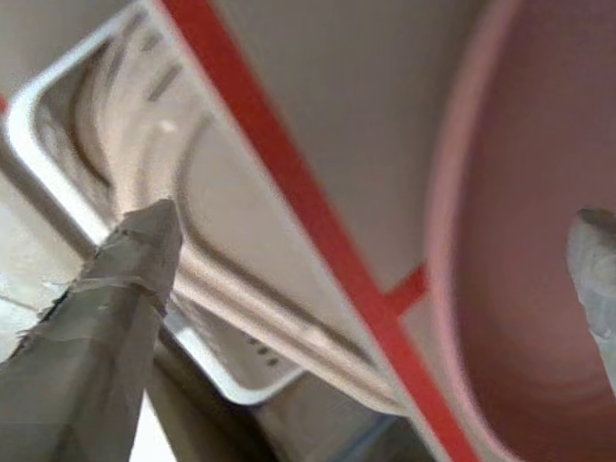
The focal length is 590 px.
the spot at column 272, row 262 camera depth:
256 millimeters
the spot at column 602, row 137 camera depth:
169 millimeters
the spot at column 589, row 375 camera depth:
199 millimeters
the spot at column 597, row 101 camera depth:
165 millimeters
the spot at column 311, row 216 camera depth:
143 millimeters
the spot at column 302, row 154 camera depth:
136 millimeters
